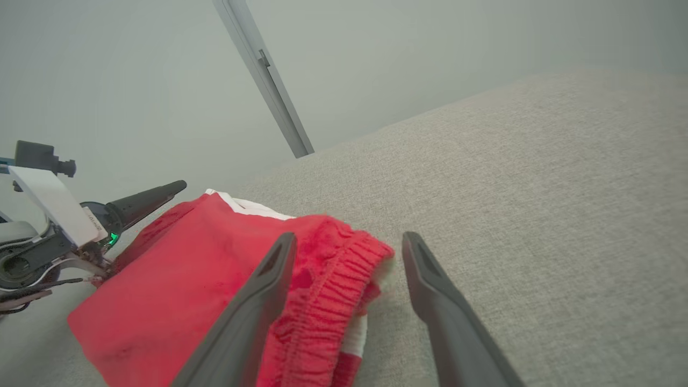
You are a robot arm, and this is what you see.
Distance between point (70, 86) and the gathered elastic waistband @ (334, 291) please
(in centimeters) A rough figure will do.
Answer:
~86 cm
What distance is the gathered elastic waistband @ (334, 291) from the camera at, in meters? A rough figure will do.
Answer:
I'd say 0.10 m.
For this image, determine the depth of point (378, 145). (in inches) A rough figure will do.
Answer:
Roughly 12 in.
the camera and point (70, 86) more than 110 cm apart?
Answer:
no
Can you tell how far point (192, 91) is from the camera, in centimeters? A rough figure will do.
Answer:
Depth: 61 cm.
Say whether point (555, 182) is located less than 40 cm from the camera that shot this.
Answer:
yes
